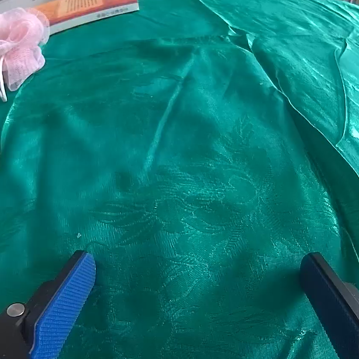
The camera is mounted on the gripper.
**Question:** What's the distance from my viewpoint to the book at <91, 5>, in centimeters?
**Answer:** The depth is 32.0 centimeters.

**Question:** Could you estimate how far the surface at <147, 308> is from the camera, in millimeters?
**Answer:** Estimated at 102 millimeters.

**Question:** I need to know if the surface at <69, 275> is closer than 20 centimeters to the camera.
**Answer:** yep

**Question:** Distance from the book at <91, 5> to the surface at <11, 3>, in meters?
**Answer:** It's about 2.606 meters.

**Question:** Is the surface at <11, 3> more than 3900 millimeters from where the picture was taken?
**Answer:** nope

